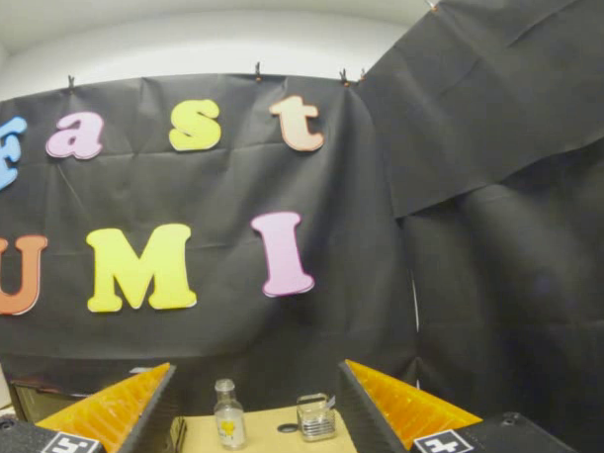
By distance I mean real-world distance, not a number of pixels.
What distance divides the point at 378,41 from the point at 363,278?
1.68 m

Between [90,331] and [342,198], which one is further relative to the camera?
[342,198]

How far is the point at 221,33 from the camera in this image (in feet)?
4.54

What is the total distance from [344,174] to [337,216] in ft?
0.61

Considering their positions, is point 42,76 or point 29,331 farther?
point 42,76

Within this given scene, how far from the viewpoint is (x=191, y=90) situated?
1089 millimetres

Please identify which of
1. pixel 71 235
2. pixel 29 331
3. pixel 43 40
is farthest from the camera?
pixel 43 40

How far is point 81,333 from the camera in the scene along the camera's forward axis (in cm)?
70.1

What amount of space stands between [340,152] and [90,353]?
1.14 m

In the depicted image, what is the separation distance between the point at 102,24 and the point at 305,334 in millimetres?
2144

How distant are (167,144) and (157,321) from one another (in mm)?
679

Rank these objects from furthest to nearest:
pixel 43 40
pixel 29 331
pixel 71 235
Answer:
pixel 43 40 → pixel 71 235 → pixel 29 331

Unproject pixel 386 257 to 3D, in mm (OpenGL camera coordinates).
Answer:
(298, -119, -1080)

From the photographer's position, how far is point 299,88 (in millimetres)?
1240

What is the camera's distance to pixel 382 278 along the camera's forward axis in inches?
41.43

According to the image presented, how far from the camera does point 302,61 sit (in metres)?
1.40

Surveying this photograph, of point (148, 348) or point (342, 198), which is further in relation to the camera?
point (342, 198)

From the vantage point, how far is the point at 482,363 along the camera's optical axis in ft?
2.43

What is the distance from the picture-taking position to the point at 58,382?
1.997ft

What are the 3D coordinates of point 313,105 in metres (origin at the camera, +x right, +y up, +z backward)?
(0.065, 0.566, -1.222)

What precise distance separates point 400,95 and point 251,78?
0.62 metres

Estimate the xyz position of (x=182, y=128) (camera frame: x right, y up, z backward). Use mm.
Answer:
(-419, 413, -1038)

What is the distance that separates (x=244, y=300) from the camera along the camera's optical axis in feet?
3.02
